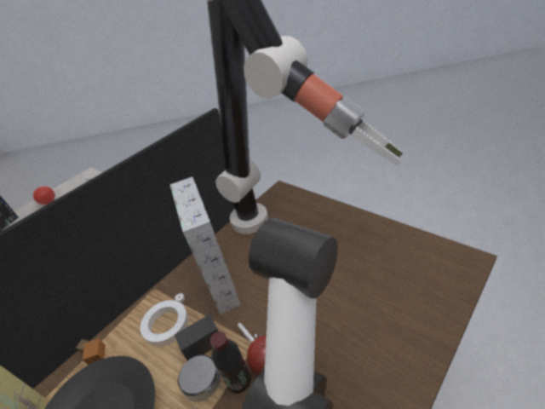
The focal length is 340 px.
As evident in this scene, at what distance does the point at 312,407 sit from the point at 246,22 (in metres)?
0.63

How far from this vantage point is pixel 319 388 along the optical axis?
57.5 cm

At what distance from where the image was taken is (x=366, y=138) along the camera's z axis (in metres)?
0.63

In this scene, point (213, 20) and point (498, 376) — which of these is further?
point (498, 376)

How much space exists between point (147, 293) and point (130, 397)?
0.912 feet

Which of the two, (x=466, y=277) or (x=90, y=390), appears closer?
(x=90, y=390)

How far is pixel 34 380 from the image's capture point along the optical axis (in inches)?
41.54

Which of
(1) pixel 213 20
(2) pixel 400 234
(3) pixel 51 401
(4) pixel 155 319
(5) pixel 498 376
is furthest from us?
(5) pixel 498 376

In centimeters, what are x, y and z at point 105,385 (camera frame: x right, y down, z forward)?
(-37.0, 40.0, 76.0)

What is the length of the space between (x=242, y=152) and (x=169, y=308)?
44.2 centimetres

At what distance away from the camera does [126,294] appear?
1.22 metres

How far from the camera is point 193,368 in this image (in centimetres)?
72.4

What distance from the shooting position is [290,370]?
16.81 inches

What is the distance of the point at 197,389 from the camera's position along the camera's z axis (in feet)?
2.26

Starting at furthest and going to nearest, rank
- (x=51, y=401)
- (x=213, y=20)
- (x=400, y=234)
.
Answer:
(x=400, y=234)
(x=51, y=401)
(x=213, y=20)

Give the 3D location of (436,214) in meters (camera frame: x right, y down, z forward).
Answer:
(0.925, 0.055, 1.938)

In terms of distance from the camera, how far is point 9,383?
0.67 meters

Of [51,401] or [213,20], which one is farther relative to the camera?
[51,401]

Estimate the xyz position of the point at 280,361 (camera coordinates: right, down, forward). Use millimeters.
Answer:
(10, 197, 431)

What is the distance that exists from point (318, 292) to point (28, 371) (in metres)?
1.05

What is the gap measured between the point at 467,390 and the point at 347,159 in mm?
1620

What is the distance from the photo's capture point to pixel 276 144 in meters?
2.85

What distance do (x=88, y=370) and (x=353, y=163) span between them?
2067 millimetres
